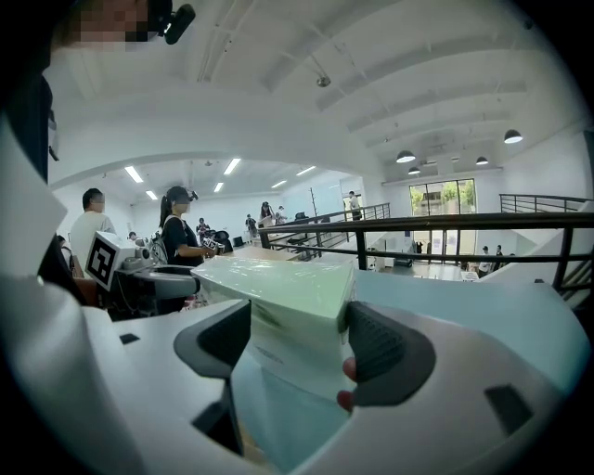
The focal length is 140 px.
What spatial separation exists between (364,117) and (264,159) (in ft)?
11.131

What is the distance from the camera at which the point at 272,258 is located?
1356 mm

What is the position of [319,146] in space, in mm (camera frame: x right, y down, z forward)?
(549, -2086, 3005)

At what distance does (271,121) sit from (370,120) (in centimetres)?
303.7

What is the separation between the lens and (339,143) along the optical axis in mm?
3564

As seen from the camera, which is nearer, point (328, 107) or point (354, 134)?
point (328, 107)

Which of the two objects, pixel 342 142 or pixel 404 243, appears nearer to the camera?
pixel 342 142

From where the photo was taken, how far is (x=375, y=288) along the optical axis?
0.565m

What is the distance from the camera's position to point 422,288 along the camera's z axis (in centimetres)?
45.1

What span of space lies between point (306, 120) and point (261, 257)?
3.178 metres

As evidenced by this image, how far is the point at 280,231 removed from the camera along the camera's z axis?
170.1 cm

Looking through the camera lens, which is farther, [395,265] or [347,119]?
[395,265]

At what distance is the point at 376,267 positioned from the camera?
17.534 feet

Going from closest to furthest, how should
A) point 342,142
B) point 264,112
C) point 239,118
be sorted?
point 239,118, point 264,112, point 342,142

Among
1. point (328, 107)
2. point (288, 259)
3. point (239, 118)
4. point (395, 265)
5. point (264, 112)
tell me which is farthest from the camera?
point (395, 265)

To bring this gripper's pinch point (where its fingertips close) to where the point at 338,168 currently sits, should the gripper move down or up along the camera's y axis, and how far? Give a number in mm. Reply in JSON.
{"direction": "up", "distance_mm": 1877}

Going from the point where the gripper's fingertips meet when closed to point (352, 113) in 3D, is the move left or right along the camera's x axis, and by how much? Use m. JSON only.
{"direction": "right", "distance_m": 1.518}

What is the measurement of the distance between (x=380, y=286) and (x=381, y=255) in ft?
1.230

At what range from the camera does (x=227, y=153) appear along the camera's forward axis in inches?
67.49

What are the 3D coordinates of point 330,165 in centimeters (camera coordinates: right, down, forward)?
(87.4, -173.6, 332.6)

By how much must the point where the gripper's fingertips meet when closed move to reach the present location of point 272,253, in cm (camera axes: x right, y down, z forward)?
(-26.5, 17.7, 142.6)

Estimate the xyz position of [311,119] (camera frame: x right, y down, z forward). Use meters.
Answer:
(0.350, -2.737, 2.795)

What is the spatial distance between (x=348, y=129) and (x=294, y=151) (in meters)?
2.651

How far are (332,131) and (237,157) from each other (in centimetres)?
295.6

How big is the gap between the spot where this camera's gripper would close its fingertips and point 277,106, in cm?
327.5

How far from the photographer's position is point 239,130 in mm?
1755

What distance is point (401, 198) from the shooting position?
17.432ft
